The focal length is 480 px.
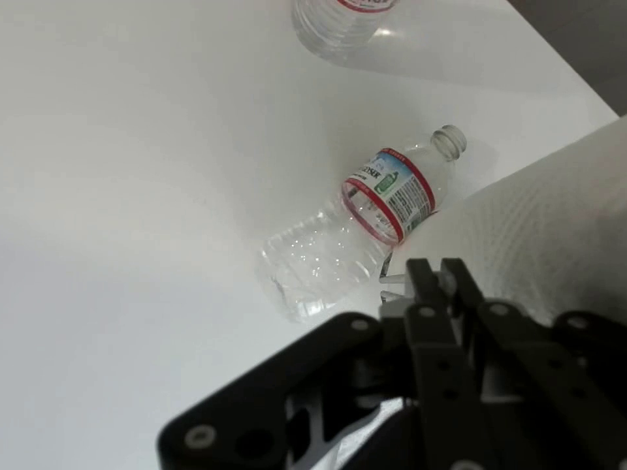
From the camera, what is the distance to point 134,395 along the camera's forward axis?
1.216 ft

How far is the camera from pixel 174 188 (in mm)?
370

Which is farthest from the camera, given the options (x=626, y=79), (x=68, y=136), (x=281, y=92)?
(x=626, y=79)

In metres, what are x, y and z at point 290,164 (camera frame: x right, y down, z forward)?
(-0.018, -0.057, 0.387)

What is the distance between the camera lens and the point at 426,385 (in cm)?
8.9

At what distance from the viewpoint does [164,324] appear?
1.224 ft

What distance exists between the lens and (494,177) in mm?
427

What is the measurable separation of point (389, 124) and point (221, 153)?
5.57 inches

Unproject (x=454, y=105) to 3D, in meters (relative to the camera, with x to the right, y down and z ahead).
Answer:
(0.125, -0.115, 0.415)

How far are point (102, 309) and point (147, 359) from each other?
5.0cm

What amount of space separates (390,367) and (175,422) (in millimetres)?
54

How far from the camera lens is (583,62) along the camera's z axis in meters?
0.96

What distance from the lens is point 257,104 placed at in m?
0.38

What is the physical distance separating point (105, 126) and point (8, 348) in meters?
0.17

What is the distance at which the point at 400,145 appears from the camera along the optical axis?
406mm

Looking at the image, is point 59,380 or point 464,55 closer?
point 59,380

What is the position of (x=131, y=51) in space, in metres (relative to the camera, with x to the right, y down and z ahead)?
(-0.131, -0.133, 0.359)

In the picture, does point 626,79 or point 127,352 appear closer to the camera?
point 127,352

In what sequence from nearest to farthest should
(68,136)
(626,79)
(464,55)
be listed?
1. (68,136)
2. (464,55)
3. (626,79)

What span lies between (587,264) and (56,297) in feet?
1.14

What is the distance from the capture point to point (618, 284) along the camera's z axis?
119 millimetres

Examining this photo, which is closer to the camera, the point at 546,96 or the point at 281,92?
the point at 281,92

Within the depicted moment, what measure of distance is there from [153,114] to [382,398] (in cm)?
30.6
